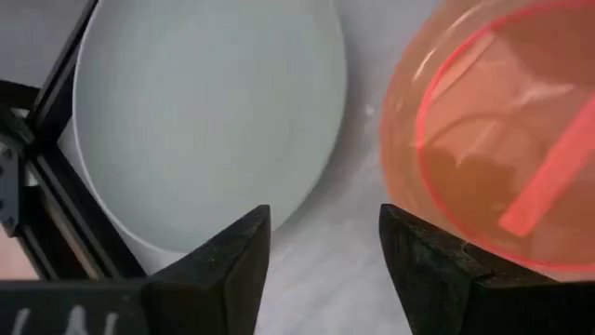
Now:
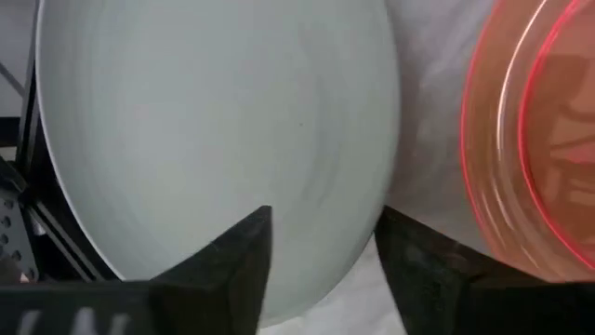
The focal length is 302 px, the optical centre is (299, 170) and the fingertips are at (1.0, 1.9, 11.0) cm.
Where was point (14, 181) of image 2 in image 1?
[21, 133]
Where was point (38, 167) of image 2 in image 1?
[48, 125]
